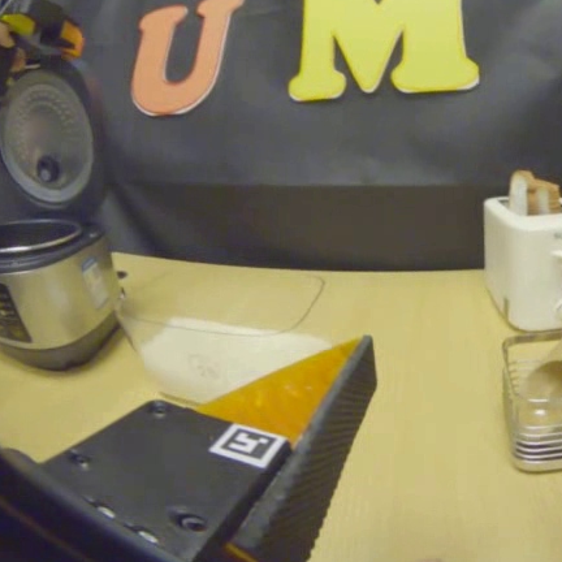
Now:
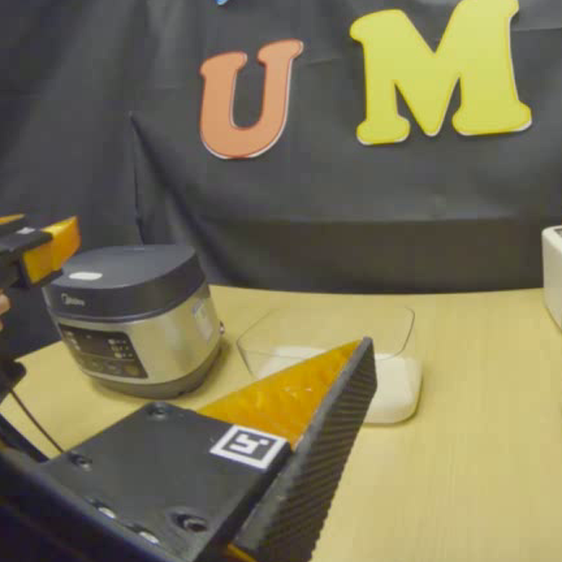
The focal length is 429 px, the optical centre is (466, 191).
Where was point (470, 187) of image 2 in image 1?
[405, 151]
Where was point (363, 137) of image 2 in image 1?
[295, 92]
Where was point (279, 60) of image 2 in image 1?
[218, 13]
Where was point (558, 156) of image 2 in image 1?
[506, 119]
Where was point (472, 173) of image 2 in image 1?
[410, 135]
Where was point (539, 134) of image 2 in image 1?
[486, 95]
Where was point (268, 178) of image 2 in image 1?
[194, 138]
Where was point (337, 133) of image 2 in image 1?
[269, 88]
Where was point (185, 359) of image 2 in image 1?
[74, 324]
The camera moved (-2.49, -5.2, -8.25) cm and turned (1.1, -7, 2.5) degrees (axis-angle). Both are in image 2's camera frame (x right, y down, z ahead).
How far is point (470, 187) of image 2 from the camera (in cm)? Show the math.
In image 1: (405, 151)
Lens distortion: too large to triangulate
Depth by eye: about 81.4 cm
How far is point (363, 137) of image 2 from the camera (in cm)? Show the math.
In image 1: (295, 92)
Lens distortion: too large to triangulate
Depth by eye: about 85.4 cm
